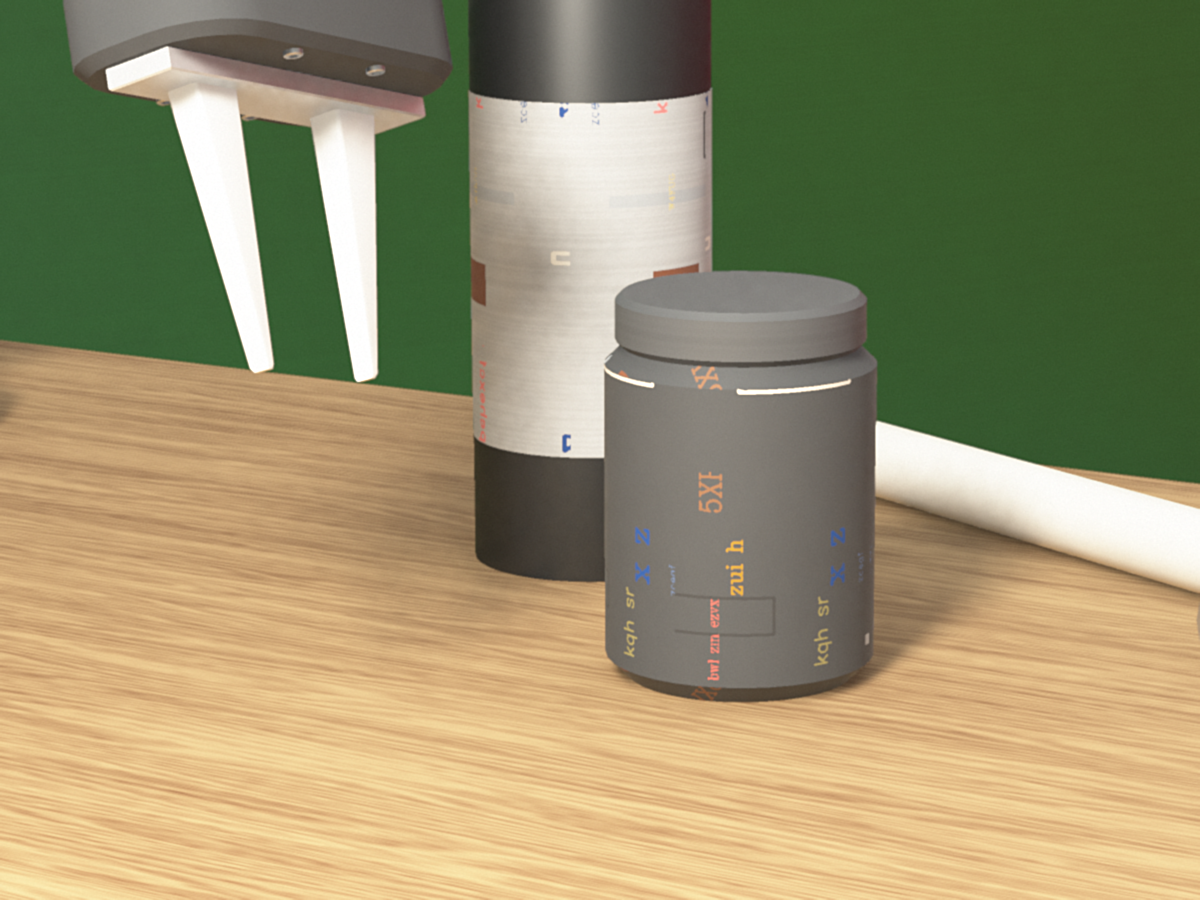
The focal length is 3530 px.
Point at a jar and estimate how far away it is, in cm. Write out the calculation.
Location: (740, 485)
Edges: (740, 271), (740, 702)
Size in pixels = 702 − 271 = 431 px
Actual size ≈ 12.4 cm
Depth = focal length × actual size ÷ size in pixels = 3530 × 12.4 ÷ 431 = 101.6 cm
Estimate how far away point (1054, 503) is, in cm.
112.0
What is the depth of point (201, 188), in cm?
88.4
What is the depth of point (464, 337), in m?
3.63
